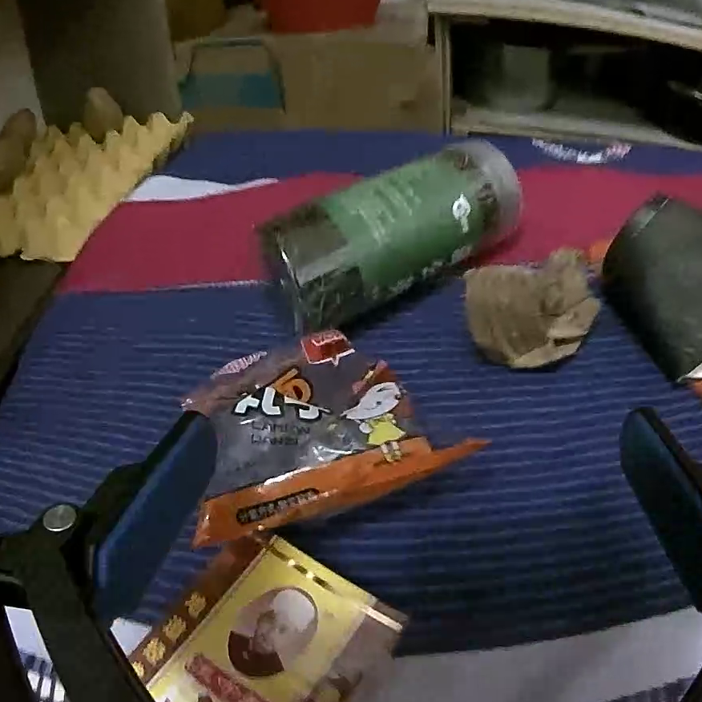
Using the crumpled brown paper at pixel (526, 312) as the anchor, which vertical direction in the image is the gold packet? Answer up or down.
Down
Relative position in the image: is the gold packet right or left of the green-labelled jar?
Left
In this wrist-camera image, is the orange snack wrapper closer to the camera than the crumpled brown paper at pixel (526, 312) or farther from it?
Closer
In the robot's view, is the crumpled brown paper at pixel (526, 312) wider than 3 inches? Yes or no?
No
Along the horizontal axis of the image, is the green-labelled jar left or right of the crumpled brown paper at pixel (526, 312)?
Left
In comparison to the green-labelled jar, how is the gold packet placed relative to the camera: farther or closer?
Closer
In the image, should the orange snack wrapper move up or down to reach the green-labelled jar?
Up
